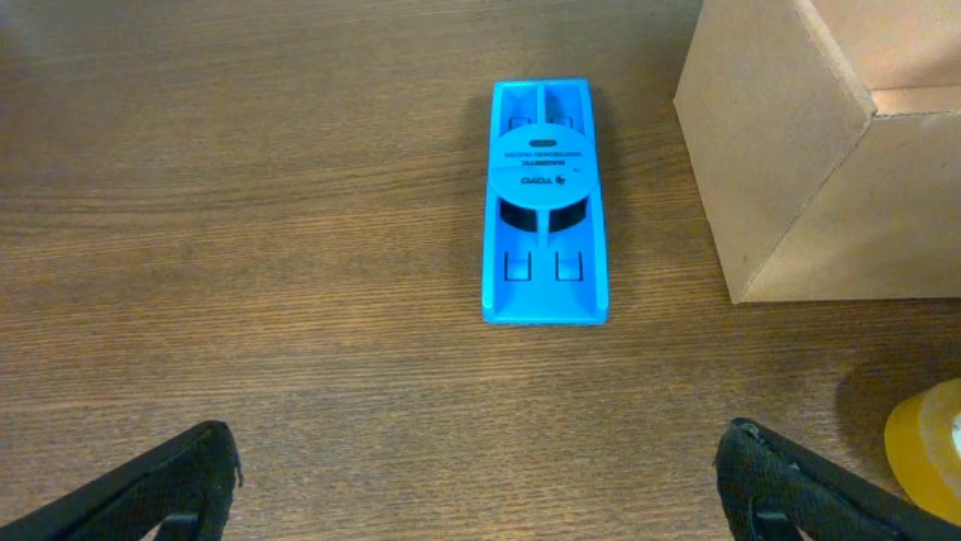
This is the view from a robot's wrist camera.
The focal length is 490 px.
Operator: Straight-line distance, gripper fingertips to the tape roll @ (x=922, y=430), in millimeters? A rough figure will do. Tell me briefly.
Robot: roughly 163mm
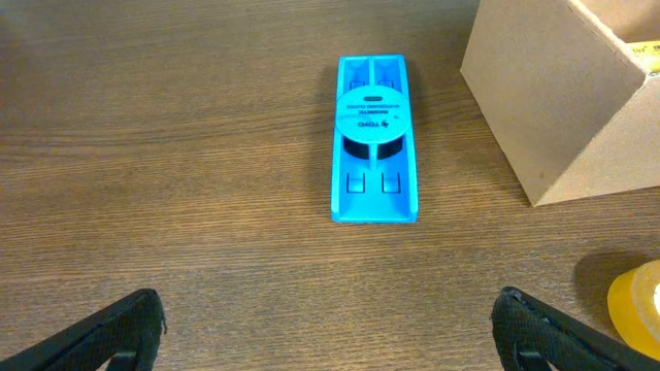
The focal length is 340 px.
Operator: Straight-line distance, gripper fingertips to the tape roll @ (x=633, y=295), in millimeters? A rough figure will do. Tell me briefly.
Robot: roughly 164mm
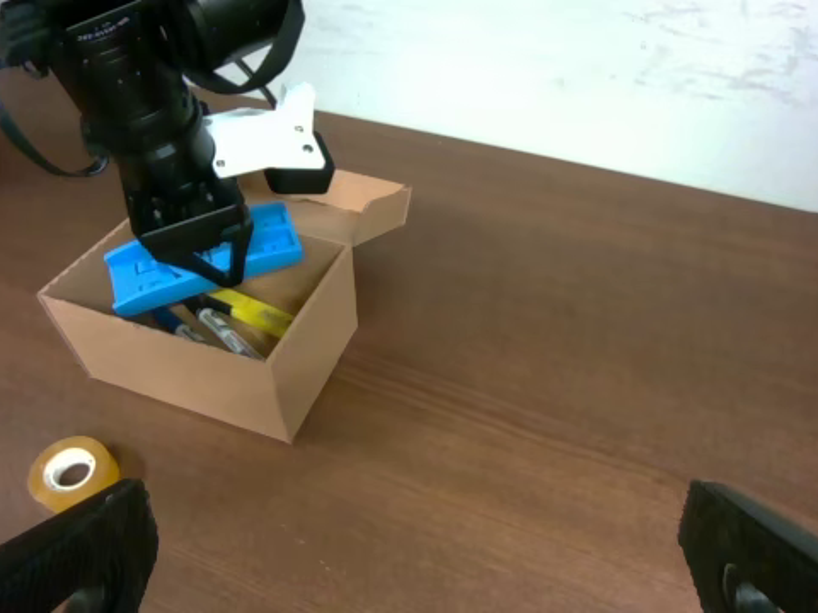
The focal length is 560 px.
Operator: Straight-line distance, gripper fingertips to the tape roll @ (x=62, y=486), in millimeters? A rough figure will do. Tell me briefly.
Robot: roughly 418mm
